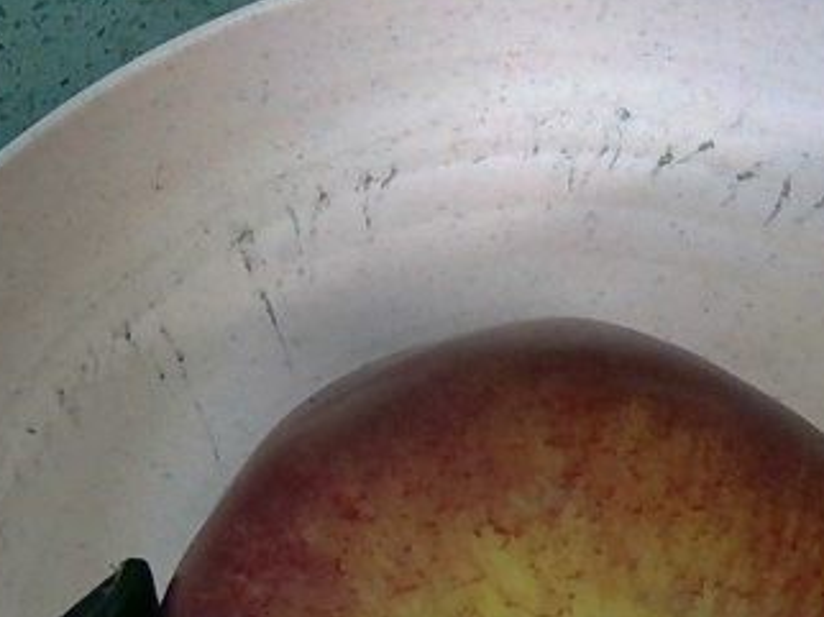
Query: If you had to point to where the plate @ (797, 170) is, would you point left or right of centre?
Result: right
Query: If air were blown at the plate @ (797, 170) from the photo's middle outward, which way would the plate @ (797, 170) be pushed, right or left?
Result: right
